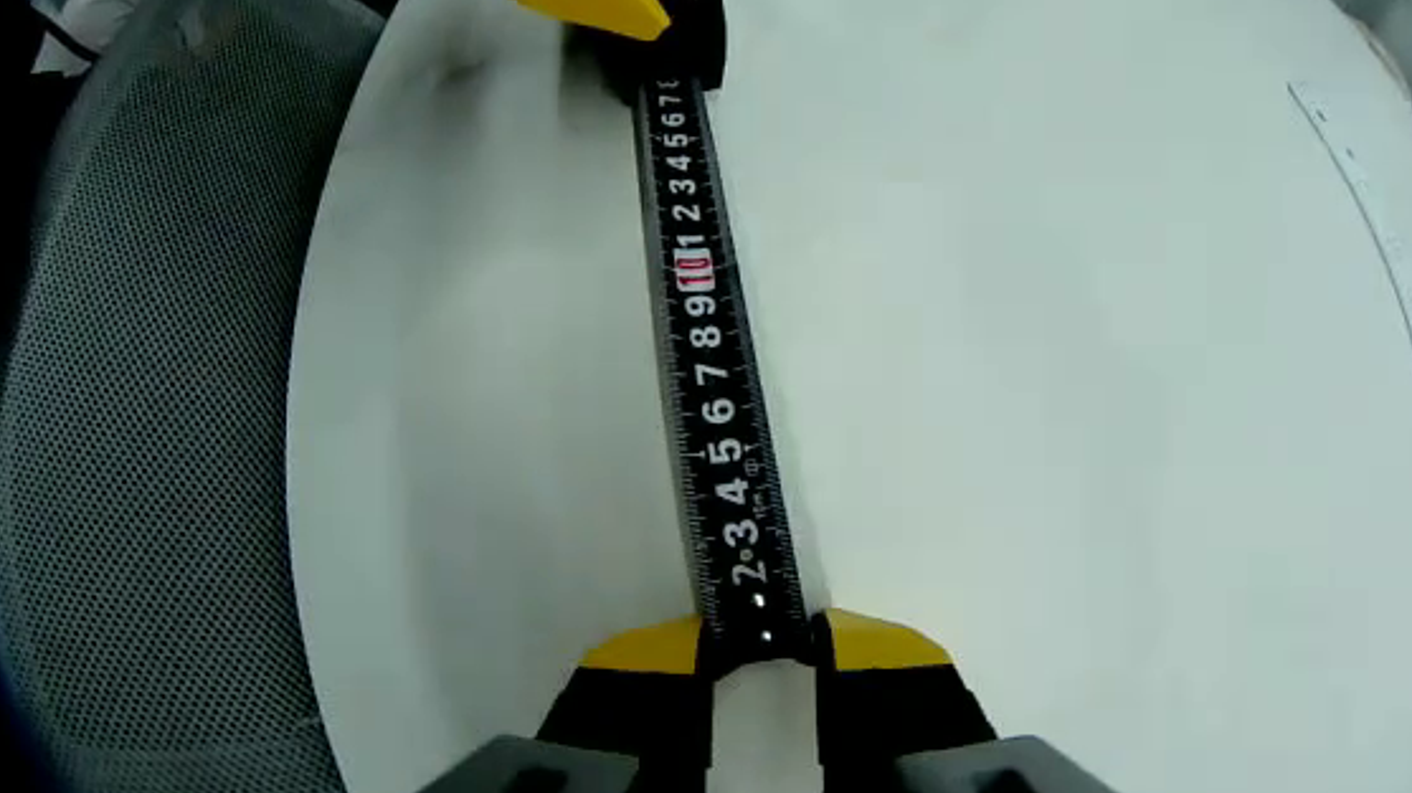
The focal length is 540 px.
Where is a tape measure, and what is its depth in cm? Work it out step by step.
Position in the image: (736, 515)
Edges: (663, 382), (753, 364)
Size in pixels = sqrt((753 - 663)^2 + (382 - 364)^2) = 92 px
True size ≈ 2.2 cm
Distance = focal length * true size / size in pixels = 540 * 2.2 / 92 = 12.9 cm
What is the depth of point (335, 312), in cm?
15.7
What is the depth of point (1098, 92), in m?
0.175
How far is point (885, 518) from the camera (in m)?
0.131
